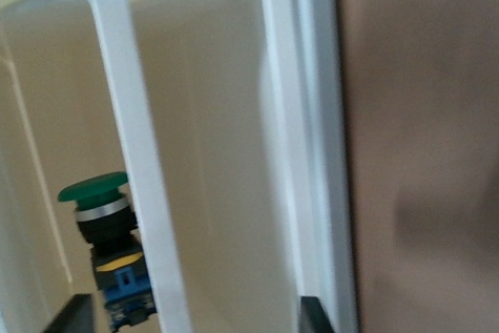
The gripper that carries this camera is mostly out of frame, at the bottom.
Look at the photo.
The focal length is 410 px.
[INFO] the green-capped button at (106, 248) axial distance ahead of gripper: 5.1 cm.
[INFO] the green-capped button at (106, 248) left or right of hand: Left.
